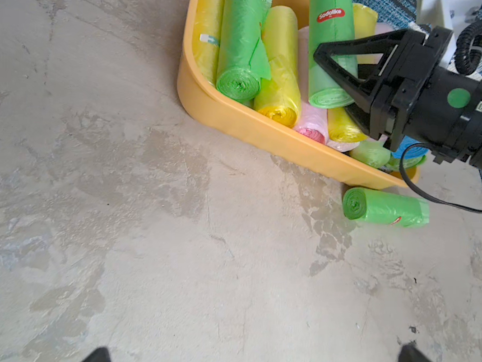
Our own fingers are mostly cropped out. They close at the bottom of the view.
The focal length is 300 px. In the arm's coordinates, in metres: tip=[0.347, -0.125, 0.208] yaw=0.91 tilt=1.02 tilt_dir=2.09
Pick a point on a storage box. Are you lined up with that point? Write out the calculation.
Storage box: at (258, 124)
Spot straight below the gripper: (132, 346)
Error right in the image ≈ 0.075 m
Error up in the image ≈ 0.182 m
Image right, in the arm's axes = (cos(yaw), sin(yaw)) = (cos(0.91), sin(0.91)) = (0.614, 0.790)
Image up, in the arm's axes = (-sin(yaw), cos(yaw)) = (-0.790, 0.614)
Move = error right × image right + error up × image up = 0.075 × (0.614, 0.790) + 0.182 × (-0.790, 0.614) = (-0.098, 0.171) m
Target = tip + move = (0.347, -0.125) + (-0.098, 0.171) = (0.249, 0.046) m
Length of the move = √((-0.098)² + 0.171²) = 0.197 m
Lined up (within 0.02 m)? 0.197 ≥ 0.02, so no
